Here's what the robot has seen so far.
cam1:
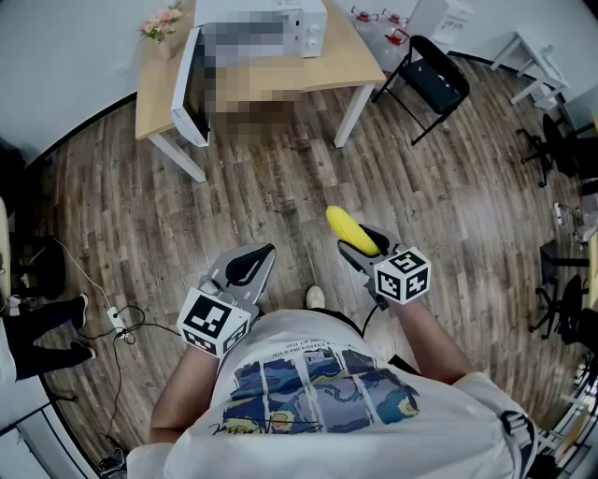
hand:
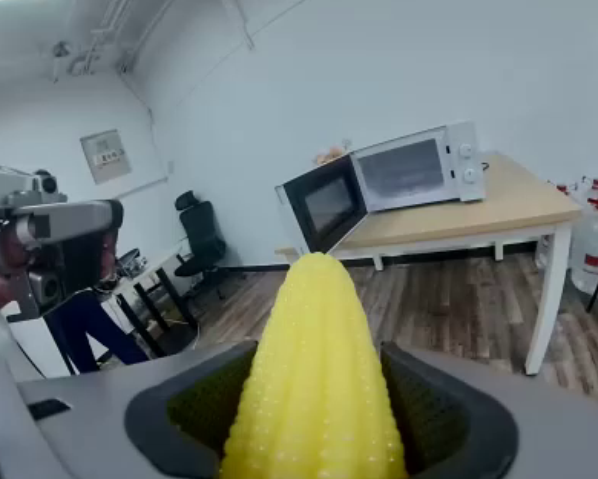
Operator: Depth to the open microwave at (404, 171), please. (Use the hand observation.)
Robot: about 0.74 m
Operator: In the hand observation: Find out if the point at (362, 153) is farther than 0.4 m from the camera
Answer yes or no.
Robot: yes
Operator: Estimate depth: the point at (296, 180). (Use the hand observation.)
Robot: about 0.59 m
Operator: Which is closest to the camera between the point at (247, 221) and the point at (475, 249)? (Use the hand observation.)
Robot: the point at (475, 249)
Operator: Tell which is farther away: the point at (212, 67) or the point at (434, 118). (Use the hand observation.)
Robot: the point at (212, 67)
